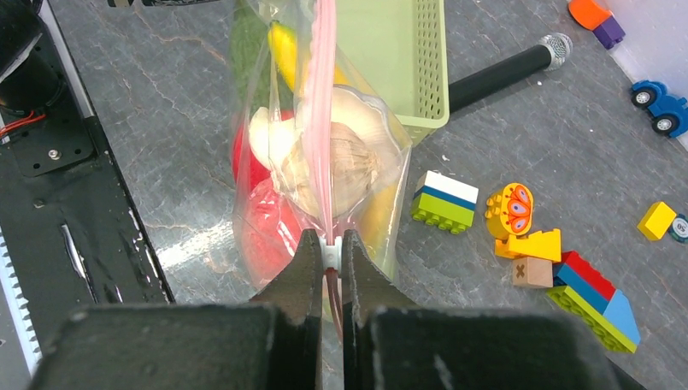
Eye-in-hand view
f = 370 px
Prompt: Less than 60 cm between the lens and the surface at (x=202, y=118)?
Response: Yes

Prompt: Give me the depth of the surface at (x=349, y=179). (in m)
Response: 0.154 m

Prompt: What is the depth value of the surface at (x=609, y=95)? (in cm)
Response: 55.0 cm

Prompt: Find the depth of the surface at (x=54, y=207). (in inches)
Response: 14.6 in

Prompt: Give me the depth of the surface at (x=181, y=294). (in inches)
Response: 14.6 in

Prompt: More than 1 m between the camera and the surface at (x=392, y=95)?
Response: No

